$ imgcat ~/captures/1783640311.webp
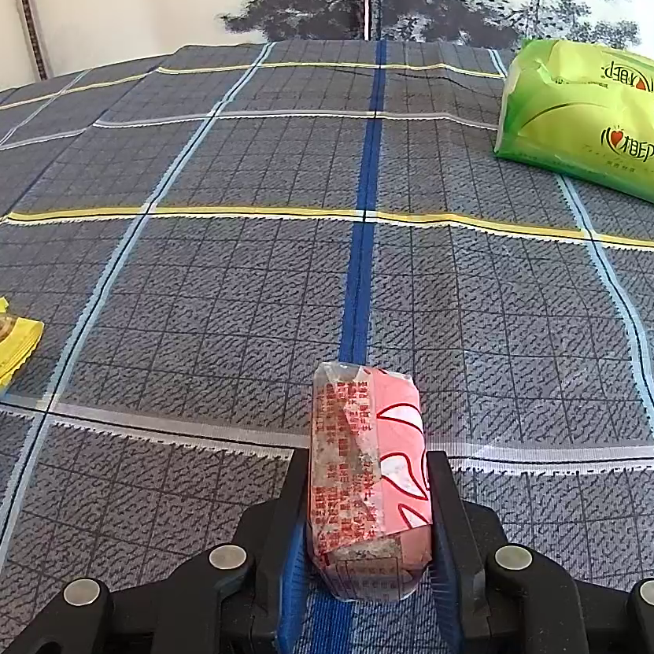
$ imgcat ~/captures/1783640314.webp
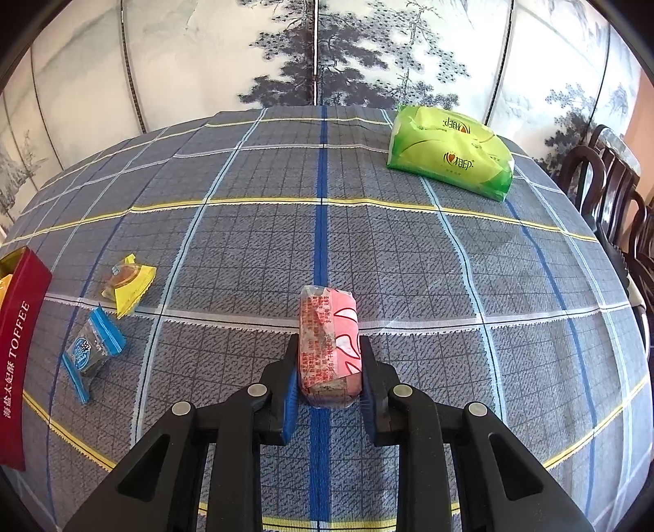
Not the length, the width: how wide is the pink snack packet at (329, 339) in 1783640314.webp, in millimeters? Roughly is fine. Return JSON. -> {"estimate_mm": 25}
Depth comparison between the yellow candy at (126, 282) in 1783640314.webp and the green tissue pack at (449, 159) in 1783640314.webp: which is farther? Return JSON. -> {"estimate": "green tissue pack"}
